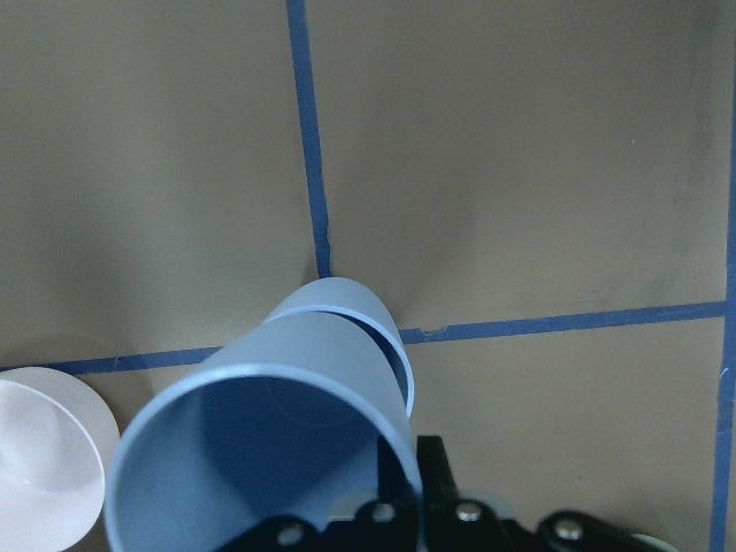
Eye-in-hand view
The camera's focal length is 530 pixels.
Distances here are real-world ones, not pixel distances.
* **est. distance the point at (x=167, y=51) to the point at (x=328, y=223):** 12.8 cm
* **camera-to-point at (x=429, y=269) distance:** 31.7 cm
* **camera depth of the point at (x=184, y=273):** 32.1 cm
